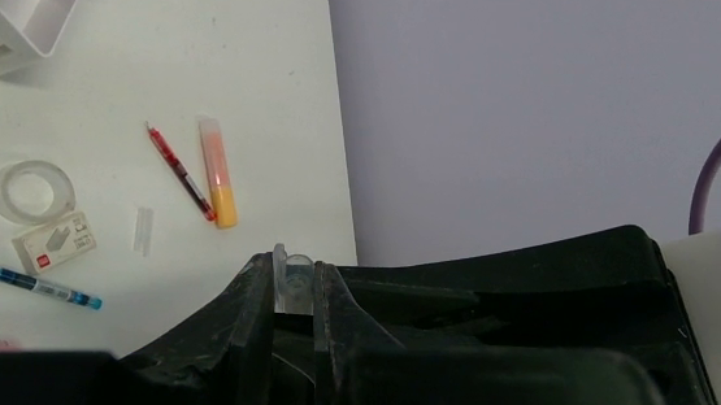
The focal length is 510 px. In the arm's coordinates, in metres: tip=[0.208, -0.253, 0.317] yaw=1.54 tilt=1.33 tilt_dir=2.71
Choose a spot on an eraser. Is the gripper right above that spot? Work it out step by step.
Eraser: pixel (56, 243)
Going straight down, the gripper lands: left of the image
Error right in the image ≈ 0.095 m
Error up in the image ≈ 0.044 m
Image right, in the arm's axes = (cos(yaw), sin(yaw)) = (cos(1.54), sin(1.54)) = (0.031, 1.000)
Image up, in the arm's axes = (-sin(yaw), cos(yaw)) = (-1.000, 0.031)
Move = error right × image right + error up × image up = 0.095 × (0.031, 1.000) + 0.044 × (-1.000, 0.031) = (-0.041, 0.096) m
Target = tip + move = (0.208, -0.253) + (-0.041, 0.096) = (0.167, -0.157) m
Length of the move = √((-0.041)² + 0.096²) = 0.104 m
Lined up (within 0.02 m)? 0.104 ≥ 0.02, so no
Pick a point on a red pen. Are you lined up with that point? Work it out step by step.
Red pen: pixel (181, 170)
Going straight down, the gripper lands: left of the image
Error right in the image ≈ 0.217 m
Error up in the image ≈ 0.135 m
Image right, in the arm's axes = (cos(yaw), sin(yaw)) = (cos(1.54), sin(1.54)) = (0.031, 1.000)
Image up, in the arm's axes = (-sin(yaw), cos(yaw)) = (-1.000, 0.031)
Move = error right × image right + error up × image up = 0.217 × (0.031, 1.000) + 0.135 × (-1.000, 0.031) = (-0.128, 0.221) m
Target = tip + move = (0.208, -0.253) + (-0.128, 0.221) = (0.080, -0.032) m
Length of the move = √((-0.128)² + 0.221²) = 0.255 m
Lined up (within 0.02 m)? 0.255 ≥ 0.02, so no
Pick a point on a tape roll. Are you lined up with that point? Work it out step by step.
Tape roll: pixel (33, 191)
Going straight down, the gripper lands: left of the image
Error right in the image ≈ 0.077 m
Error up in the image ≈ 0.082 m
Image right, in the arm's axes = (cos(yaw), sin(yaw)) = (cos(1.54), sin(1.54)) = (0.031, 1.000)
Image up, in the arm's axes = (-sin(yaw), cos(yaw)) = (-1.000, 0.031)
Move = error right × image right + error up × image up = 0.077 × (0.031, 1.000) + 0.082 × (-1.000, 0.031) = (-0.080, 0.080) m
Target = tip + move = (0.208, -0.253) + (-0.080, 0.080) = (0.128, -0.173) m
Length of the move = √((-0.080)² + 0.080²) = 0.113 m
Lined up (within 0.02 m)? 0.113 ≥ 0.02, so no
